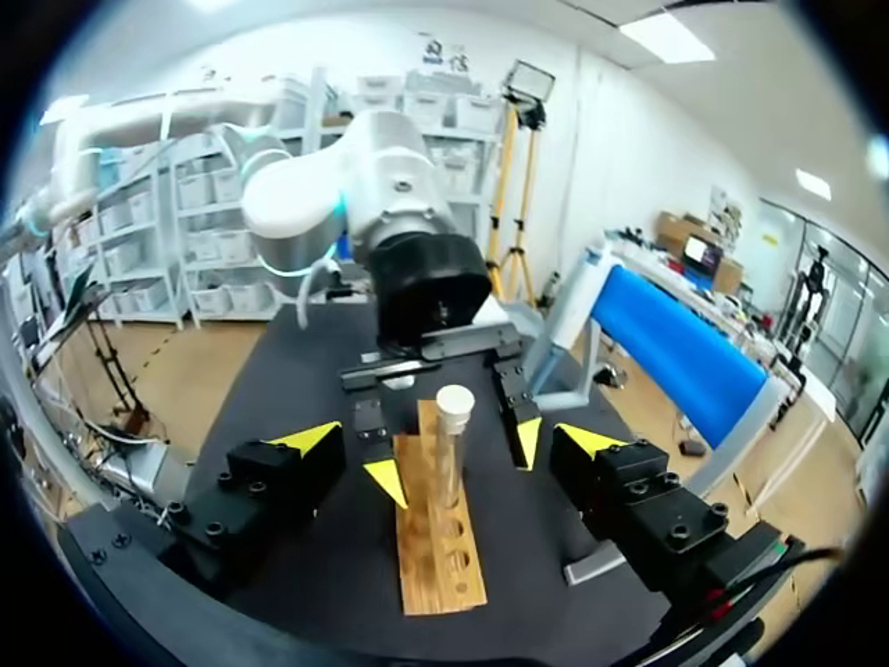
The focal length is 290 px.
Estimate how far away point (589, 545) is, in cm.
24.7
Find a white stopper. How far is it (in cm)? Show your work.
Location: (454, 402)
Edge pixels: (455, 385), (455, 434)
Span in the image = 434 - 385 = 49 px
Actual span ≈ 3.0 cm
Distance from the camera = focal length · actual span / span in the image = 290 · 3.0 / 49 = 17.8 cm
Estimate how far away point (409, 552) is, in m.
0.232
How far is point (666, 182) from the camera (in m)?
2.339
